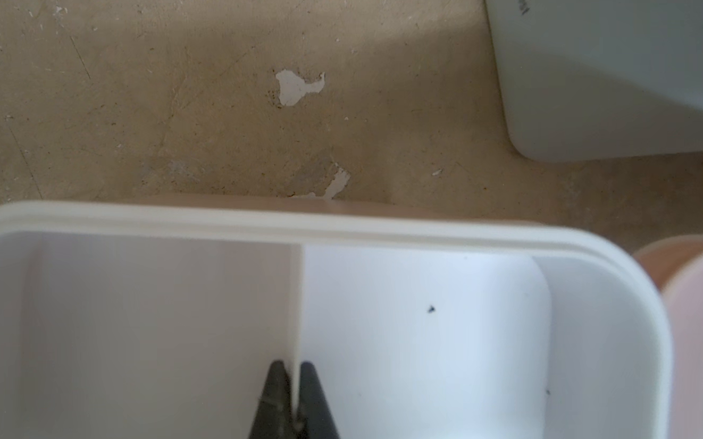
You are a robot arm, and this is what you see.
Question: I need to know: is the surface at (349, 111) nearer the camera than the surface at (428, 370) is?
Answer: no

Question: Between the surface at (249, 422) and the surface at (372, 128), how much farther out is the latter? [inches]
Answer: 4.5 in

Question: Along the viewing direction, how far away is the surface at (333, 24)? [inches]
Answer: 8.3 in

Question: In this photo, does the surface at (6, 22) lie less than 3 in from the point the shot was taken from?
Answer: no

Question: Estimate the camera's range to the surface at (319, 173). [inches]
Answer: 8.5 in

